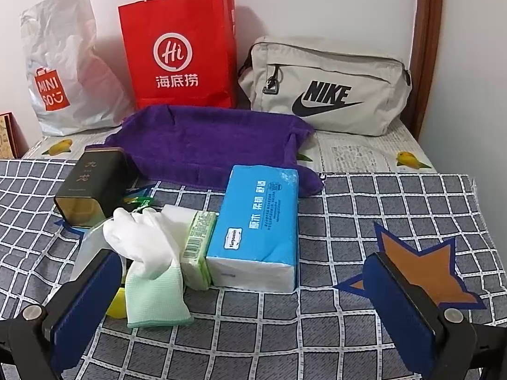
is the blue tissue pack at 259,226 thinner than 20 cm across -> yes
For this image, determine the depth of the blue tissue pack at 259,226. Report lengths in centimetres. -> 29.3 cm
